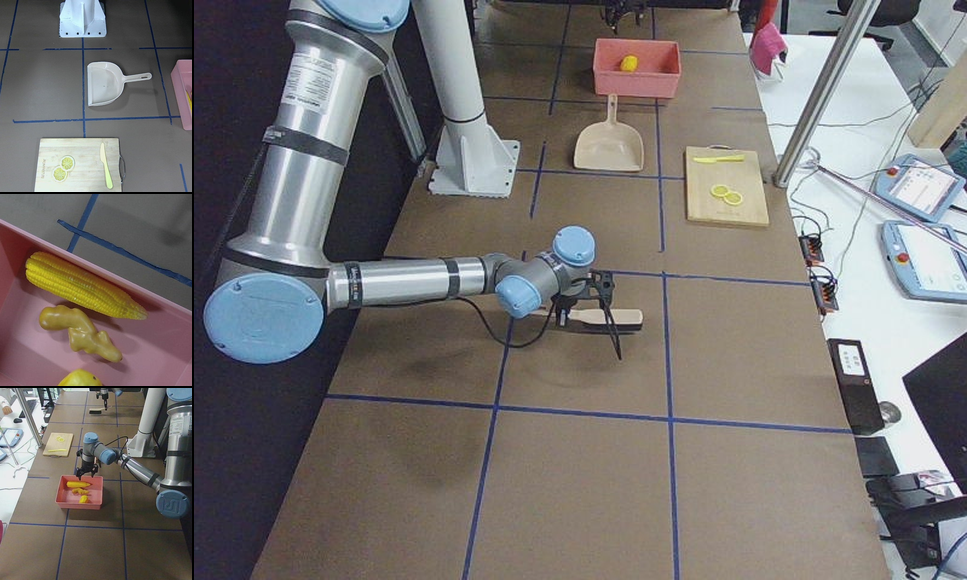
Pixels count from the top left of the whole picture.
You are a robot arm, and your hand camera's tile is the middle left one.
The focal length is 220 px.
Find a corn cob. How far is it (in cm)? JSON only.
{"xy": [82, 286], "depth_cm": 30.0}
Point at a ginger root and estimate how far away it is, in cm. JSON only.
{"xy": [80, 333], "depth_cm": 32.3}
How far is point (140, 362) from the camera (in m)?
0.334
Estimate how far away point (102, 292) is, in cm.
29.9
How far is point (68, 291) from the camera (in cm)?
30.5
